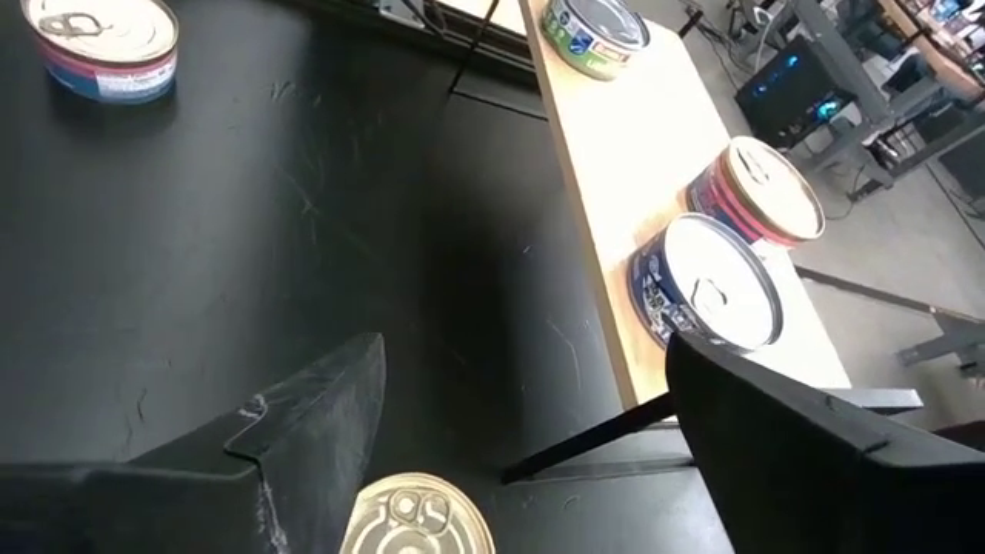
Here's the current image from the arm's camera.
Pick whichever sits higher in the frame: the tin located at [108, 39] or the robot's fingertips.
the tin located at [108, 39]
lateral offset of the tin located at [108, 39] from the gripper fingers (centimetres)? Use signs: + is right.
-27.0
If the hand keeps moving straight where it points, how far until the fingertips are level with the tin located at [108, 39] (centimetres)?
27.3
